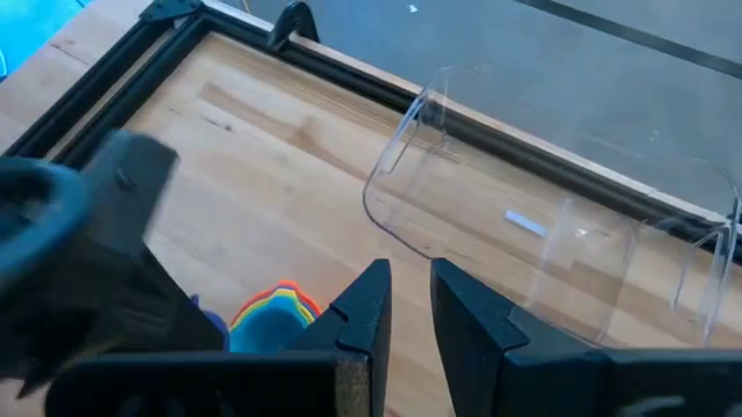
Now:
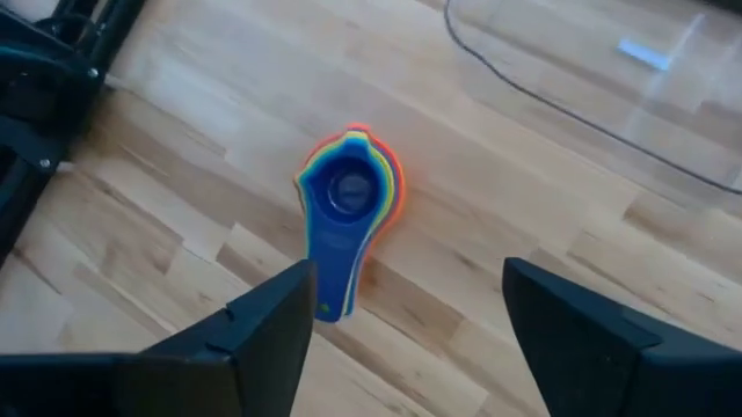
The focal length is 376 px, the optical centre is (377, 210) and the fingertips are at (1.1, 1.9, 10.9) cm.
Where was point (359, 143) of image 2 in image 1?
[288, 300]
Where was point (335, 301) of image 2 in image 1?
out of view
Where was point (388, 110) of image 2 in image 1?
[317, 264]
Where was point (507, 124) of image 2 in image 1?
[424, 280]
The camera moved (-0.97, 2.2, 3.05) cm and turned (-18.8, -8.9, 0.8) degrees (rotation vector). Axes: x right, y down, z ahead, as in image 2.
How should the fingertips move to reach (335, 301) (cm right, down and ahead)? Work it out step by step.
In image 1: out of view, so can't triangulate
Depth by eye ≈ 28.5 cm
Right of the camera = (x - centre x) · depth / focal length = (335 - 377) · 28.5 / 376 = -3.2 cm
Down from the camera = (y - centre y) · depth / focal length = (301 - 210) · 28.5 / 376 = 6.9 cm
From the fingertips = (right, down, depth) - fingertips = (-3.2, 6.9, 28.5) - (1.1, 1.9, 10.9) = (-4.3, 5.0, 17.6) cm
Between the fingers? no
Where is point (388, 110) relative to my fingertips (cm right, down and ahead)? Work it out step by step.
In image 1: (317, 264)
Lens distortion: small
Corrected for the turn = (317, 264) rotated by (18.8, 8.9, -0.8) degrees = (376, 140)
Parallax in y = 140 - 110 = 30 px
Pixels from centre = 140 - 210 = -70 px
Depth = (focal length · move down - pixels from centre · move ahead) / parallax = (376 · 2.2 - (-70) · 3.05) / 30 = (827.2 - (-213.5)) / 30 = 1040.7 / 30 = 34.7 cm
Right of the camera = (x - centre x) · depth / focal length = (388 - 377) · 34.7 / 376 = 1.0 cm
Down from the camera = (y - centre y) · depth / focal length = (110 - 210) · 34.7 / 376 = -9.2 cm
From the fingertips = (right, down, depth) - fingertips = (1.0, -9.2, 34.7) - (1.1, 1.9, 10.9) = (-0.1, -11.1, 23.8) cm
Between the fingers? no
